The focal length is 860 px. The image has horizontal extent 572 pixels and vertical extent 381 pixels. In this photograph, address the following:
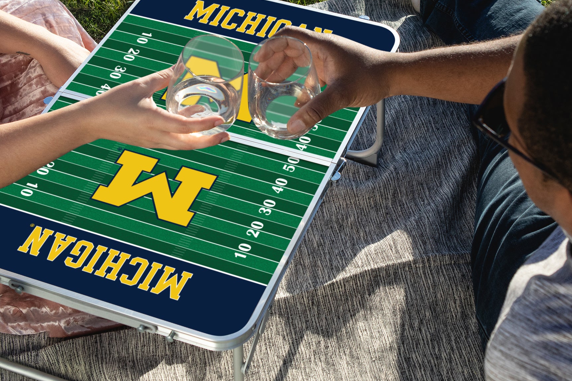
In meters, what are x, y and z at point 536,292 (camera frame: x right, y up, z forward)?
(0.59, -0.24, 2.03)

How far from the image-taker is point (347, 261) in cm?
334

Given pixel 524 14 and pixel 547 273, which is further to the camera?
pixel 524 14

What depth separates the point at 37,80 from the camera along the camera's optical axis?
3402 millimetres

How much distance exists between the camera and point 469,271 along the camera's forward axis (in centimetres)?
329

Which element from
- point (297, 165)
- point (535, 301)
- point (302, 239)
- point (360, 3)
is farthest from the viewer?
point (360, 3)

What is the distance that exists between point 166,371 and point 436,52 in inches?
57.1

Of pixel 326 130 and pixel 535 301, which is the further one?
pixel 326 130

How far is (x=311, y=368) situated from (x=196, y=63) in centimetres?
116

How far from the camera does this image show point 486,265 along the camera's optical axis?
9.18 feet

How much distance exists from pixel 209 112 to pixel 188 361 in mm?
934

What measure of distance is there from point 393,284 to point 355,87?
2.82 ft

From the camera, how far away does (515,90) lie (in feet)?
6.16

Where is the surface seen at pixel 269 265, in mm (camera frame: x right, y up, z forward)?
(-46, -220, 2581)

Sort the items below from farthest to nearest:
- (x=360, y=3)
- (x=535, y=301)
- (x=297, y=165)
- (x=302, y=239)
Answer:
(x=360, y=3) → (x=302, y=239) → (x=297, y=165) → (x=535, y=301)

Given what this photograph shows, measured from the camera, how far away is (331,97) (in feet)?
8.83

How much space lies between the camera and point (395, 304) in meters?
3.22

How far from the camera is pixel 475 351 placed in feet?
10.1

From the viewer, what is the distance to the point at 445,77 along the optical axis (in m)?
2.89

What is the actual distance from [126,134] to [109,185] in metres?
0.35

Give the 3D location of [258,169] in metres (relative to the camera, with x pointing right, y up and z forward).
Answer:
(-0.09, 0.07, 2.83)

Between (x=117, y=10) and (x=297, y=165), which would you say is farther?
(x=117, y=10)

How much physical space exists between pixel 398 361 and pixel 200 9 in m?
1.51
